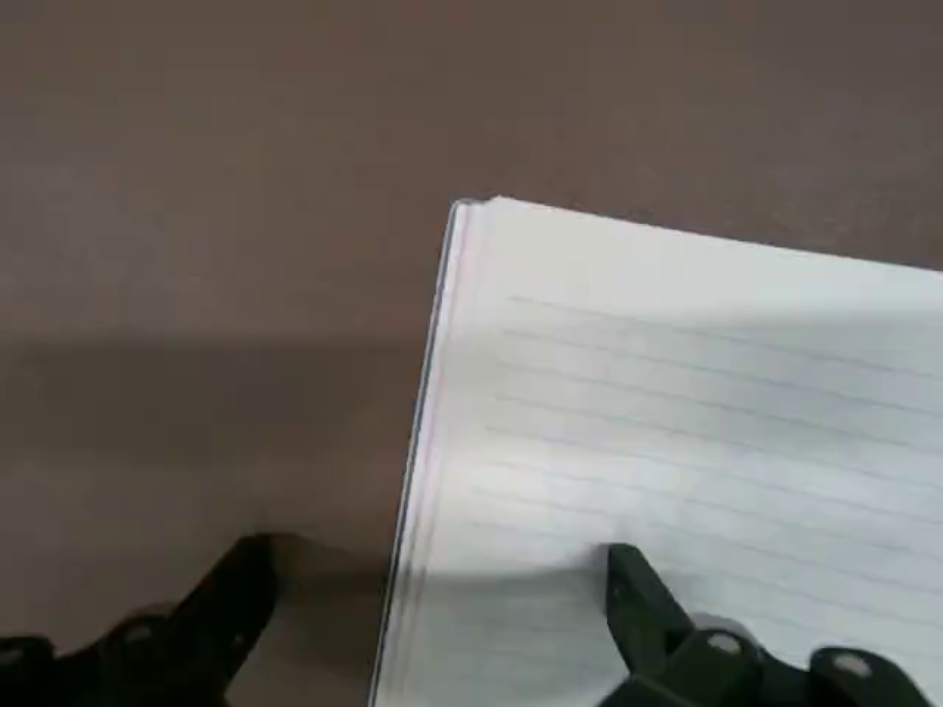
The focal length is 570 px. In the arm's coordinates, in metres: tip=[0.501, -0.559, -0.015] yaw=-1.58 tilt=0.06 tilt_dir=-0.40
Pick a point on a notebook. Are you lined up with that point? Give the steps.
Notebook: pixel (722, 405)
Going straight down, the gripper lands at: (443, 546)
Offset right in the picture ≈ 0.067 m
Offset up in the picture ≈ 0.042 m
Picture right, in the arm's axes = (cos(yaw), sin(yaw)) = (cos(-1.58), sin(-1.58)) = (-0.009, -1.000)
Picture up, in the arm's axes = (-sin(yaw), cos(yaw)) = (1.000, -0.009)
Move = offset right × picture right + offset up × picture up = 0.067 × (-0.009, -1.000) + 0.042 × (1.000, -0.009) = (0.041, -0.067) m
Target = tip + move = (0.501, -0.559) + (0.041, -0.067) = (0.542, -0.626) m
Distance to move = √(0.041² + (-0.067)²) = 0.079 m
Lined up (within 0.02 m)? 0.079 ≥ 0.02, so no
